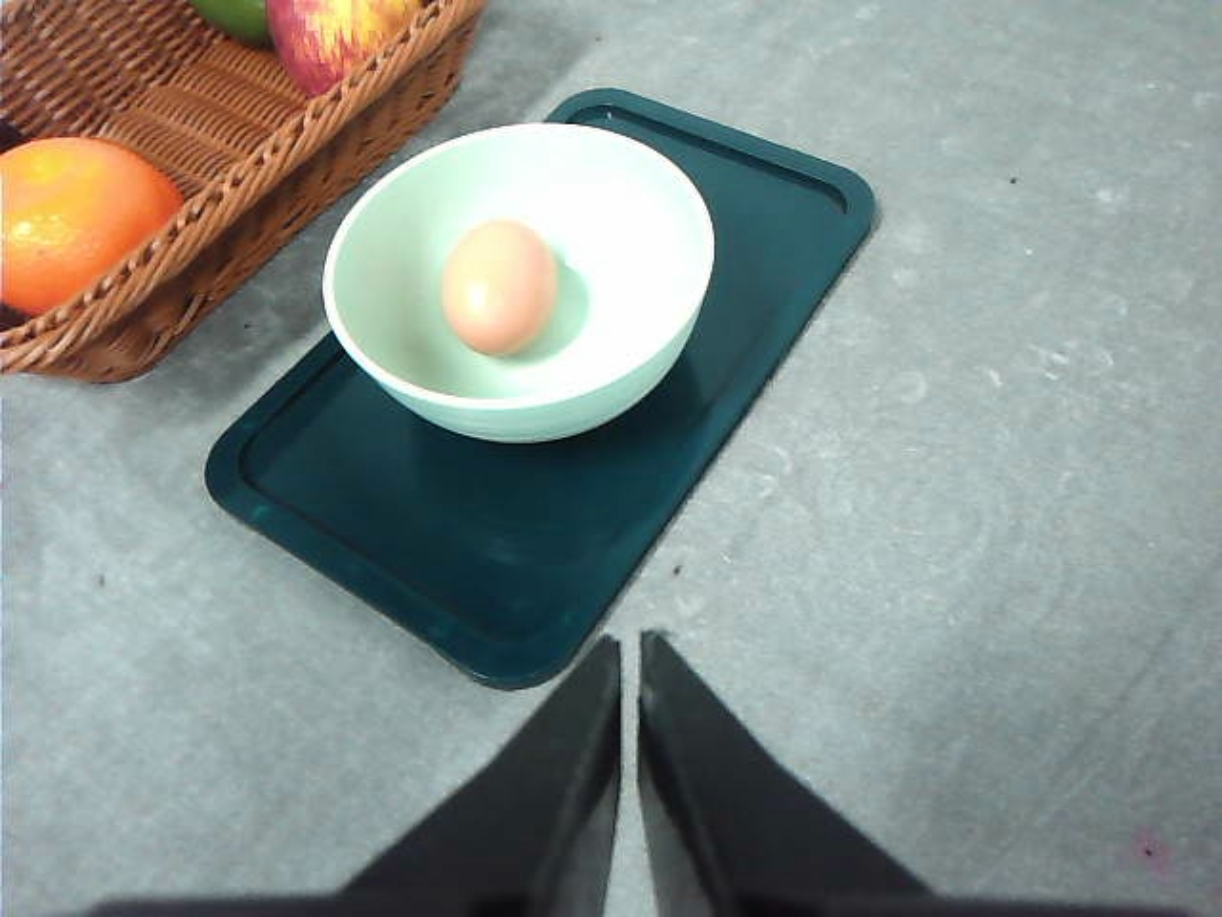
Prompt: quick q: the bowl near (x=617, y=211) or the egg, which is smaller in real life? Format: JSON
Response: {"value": "egg"}

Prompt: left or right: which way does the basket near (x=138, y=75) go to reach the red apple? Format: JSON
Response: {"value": "right"}

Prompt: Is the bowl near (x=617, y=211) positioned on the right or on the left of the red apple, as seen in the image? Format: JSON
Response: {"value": "right"}

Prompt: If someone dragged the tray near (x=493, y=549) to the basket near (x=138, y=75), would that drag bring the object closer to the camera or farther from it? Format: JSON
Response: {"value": "farther"}

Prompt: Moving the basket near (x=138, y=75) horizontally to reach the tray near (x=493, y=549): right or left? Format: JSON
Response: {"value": "right"}

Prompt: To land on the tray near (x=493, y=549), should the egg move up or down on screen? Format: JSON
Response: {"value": "down"}

